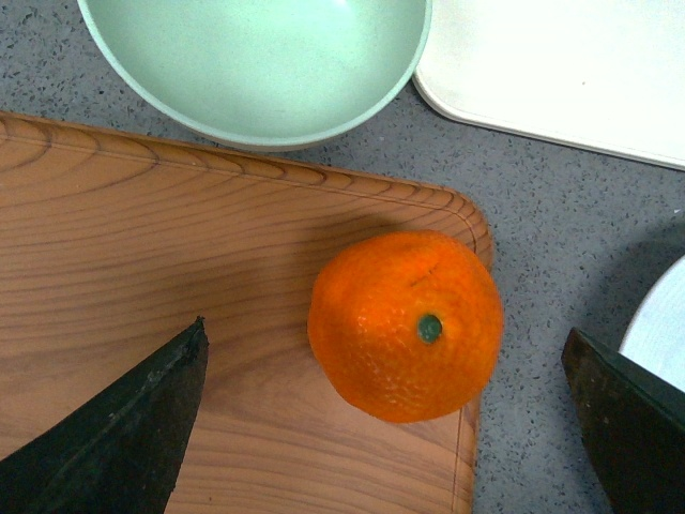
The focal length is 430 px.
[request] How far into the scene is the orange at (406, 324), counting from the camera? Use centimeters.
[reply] Roughly 13.5 cm
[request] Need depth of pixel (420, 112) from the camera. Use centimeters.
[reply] Roughly 23.0 cm
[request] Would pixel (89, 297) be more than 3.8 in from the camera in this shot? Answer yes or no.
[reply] Yes
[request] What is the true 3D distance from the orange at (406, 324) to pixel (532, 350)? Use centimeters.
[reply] Roughly 12.9 cm
